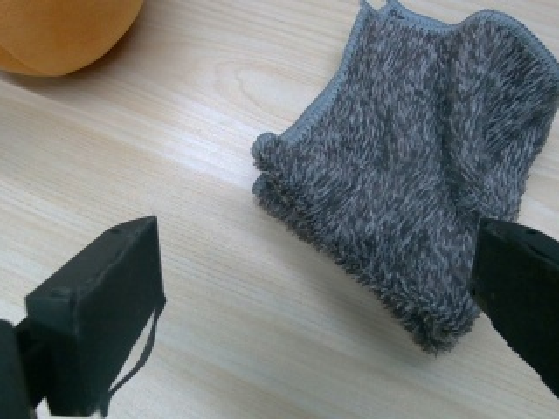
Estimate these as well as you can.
Prompt: please estimate depth for the grey cloth at (427, 184)
Give it in cm.
Response: 16.4

Prompt: please estimate depth for the orange toy at (35, 30)
Give it in cm.
Response: 16.9

Prompt: please estimate depth for the point at (210, 128)
Give it in cm.
Response: 21.0

Prompt: please estimate depth for the point at (409, 266)
Give it in cm.
Response: 14.9

Prompt: please estimate depth for the point at (484, 63)
Give it in cm.
Response: 16.8

Prompt: please estimate depth for the point at (558, 343)
Give it in cm.
Response: 6.9

Prompt: How far away does the point at (98, 23) sit from the point where this was shot in cm?
Response: 18.6

